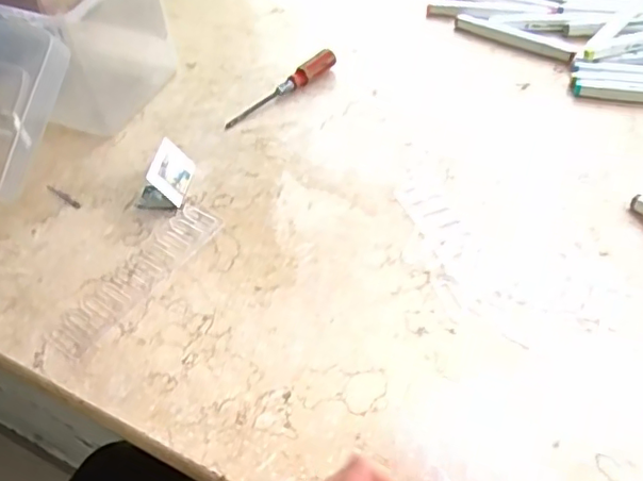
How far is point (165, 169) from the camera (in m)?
0.57
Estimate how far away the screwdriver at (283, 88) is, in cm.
68.1
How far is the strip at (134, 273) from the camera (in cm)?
53.3
